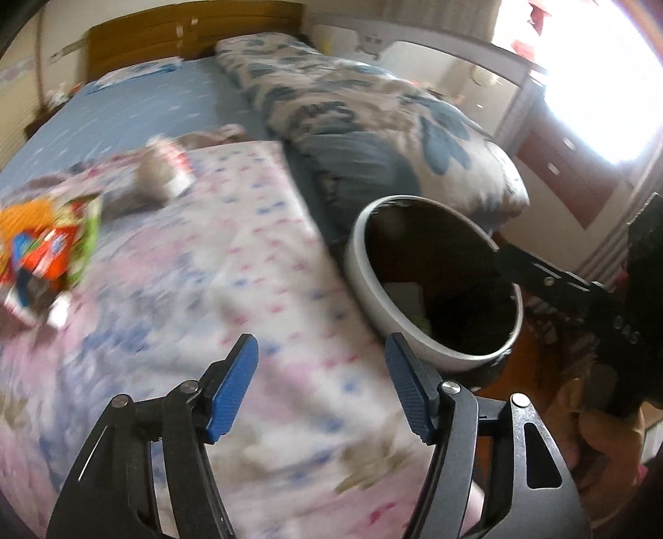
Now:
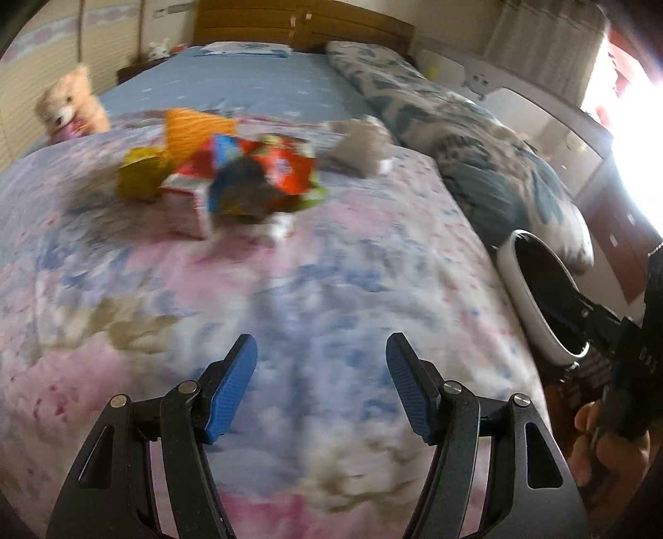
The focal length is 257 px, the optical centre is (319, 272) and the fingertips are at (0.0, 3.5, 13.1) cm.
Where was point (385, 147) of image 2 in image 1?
[164, 169]
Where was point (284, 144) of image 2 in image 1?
[72, 212]
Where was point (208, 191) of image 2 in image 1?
[15, 294]
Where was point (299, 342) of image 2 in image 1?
[82, 412]
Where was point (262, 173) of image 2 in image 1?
[33, 269]
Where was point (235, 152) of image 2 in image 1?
[26, 249]
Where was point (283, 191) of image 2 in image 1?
[48, 278]
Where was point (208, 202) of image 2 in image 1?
[19, 302]
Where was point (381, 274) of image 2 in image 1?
[147, 328]
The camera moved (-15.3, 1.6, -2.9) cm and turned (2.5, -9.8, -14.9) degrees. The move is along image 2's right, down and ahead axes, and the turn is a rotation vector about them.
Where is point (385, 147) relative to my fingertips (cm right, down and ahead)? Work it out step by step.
Same point in image 1: (164, 169)
Lens distortion: too large to triangulate
Depth by eye ≈ 25.1 cm
Right of the camera ≈ 7.2 cm
Down from the camera ≈ -13.6 cm
From the fingertips = (right, down, depth) − fingertips = (7.2, -13.6, 25.1) − (0.0, 3.5, 13.1) = (7.2, -17.1, 12.0) cm
Is that point where the fingertips would close? no
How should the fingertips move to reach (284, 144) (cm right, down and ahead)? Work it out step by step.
Same point in image 1: (72, 212)
Lens distortion: too large to triangulate
Depth by eye ≈ 22.5 cm
Right of the camera ≈ -3.4 cm
Down from the camera ≈ -12.4 cm
From the fingertips = (right, down, depth) − fingertips = (-3.4, -12.4, 22.5) − (0.0, 3.5, 13.1) = (-3.4, -15.9, 9.4) cm
Is that point where the fingertips would close? no
